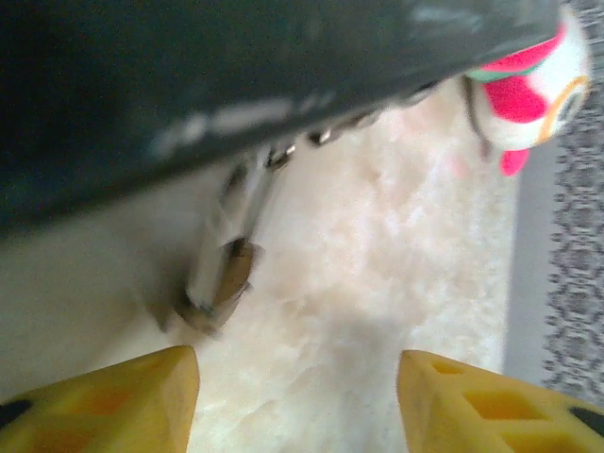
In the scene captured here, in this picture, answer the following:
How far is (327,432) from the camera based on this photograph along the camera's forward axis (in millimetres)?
178

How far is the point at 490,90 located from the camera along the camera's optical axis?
28.2cm

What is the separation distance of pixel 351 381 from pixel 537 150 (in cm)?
55.4

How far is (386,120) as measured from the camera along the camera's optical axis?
0.211 meters

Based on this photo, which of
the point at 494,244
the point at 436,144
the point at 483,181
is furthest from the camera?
the point at 494,244

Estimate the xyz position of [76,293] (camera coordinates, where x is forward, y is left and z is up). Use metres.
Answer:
(0.092, 0.055, -0.016)

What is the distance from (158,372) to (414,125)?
0.721 ft

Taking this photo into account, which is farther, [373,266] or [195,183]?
[373,266]

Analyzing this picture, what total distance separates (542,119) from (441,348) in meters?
0.195

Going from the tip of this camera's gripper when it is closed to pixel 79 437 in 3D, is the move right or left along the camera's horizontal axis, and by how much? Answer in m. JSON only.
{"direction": "left", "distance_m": 0.035}

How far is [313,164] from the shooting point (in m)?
0.163

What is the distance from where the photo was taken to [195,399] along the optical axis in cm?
9.3

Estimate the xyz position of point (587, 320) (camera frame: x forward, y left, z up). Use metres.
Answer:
(0.484, -0.385, -0.120)

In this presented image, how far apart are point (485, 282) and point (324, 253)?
0.292 metres

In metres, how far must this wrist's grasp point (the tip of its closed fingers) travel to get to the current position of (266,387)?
0.059

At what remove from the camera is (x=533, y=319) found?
0.520 metres

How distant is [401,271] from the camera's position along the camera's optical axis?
0.234m

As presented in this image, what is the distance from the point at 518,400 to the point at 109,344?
9.6cm

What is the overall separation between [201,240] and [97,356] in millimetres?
44

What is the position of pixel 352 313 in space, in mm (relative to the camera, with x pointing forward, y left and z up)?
(191, -29, -43)

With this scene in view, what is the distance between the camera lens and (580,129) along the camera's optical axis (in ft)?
1.786

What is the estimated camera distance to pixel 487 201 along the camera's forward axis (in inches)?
15.20

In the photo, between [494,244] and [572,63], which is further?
[494,244]

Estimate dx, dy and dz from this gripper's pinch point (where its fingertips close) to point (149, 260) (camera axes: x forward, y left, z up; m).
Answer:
(0.013, 0.043, 0.026)

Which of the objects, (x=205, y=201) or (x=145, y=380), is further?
(x=205, y=201)

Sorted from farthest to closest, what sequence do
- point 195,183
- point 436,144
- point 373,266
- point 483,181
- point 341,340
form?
point 483,181 > point 436,144 > point 373,266 > point 341,340 > point 195,183

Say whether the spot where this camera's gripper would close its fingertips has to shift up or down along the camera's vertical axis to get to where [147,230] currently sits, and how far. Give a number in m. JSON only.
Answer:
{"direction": "up", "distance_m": 0.034}
